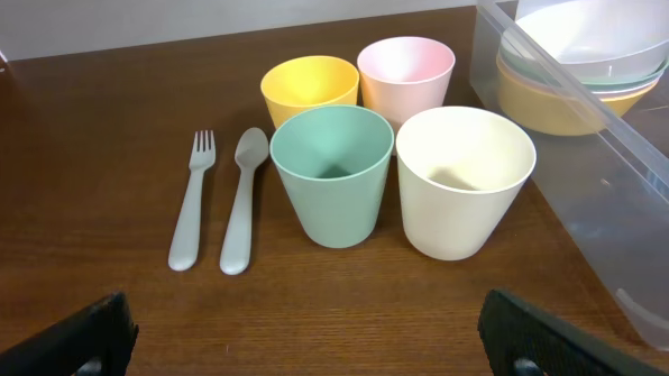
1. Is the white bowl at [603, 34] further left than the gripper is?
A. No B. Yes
A.
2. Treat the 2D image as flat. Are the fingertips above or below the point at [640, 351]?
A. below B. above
B.
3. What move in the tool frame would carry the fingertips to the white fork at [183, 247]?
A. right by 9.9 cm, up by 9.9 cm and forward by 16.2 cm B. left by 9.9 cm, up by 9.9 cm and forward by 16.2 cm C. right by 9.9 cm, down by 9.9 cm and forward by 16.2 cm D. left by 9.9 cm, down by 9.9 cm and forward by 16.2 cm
D.
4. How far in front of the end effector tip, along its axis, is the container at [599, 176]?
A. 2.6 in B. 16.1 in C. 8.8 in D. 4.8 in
D.
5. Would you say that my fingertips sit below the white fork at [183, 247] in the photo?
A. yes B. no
A.
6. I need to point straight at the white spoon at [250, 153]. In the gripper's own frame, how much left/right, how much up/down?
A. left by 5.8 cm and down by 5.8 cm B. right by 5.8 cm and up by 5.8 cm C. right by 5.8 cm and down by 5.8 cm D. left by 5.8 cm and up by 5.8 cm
A.
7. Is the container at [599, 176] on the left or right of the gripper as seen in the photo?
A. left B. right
B.
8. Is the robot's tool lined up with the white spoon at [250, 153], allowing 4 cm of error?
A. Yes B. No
B.
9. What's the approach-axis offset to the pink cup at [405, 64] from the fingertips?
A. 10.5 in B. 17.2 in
A.
